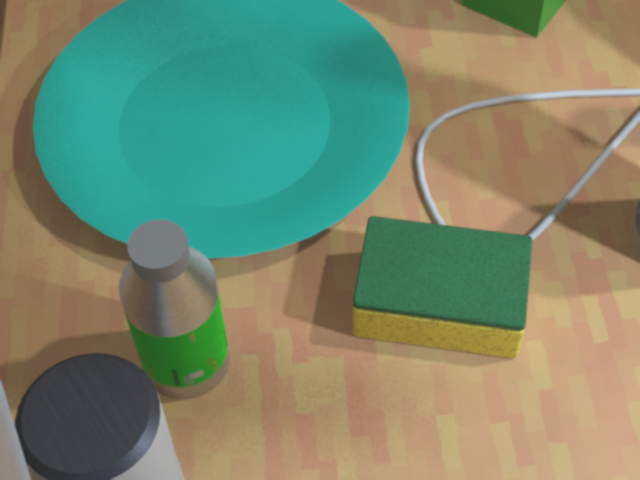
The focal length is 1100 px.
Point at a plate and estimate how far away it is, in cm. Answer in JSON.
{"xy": [222, 119], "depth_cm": 75.2}
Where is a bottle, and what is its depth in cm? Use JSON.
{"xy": [174, 311], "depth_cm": 56.4}
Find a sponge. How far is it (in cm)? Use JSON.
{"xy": [443, 286], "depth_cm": 63.0}
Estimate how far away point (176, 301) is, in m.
0.562
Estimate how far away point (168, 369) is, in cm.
60.6
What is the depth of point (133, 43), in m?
0.785
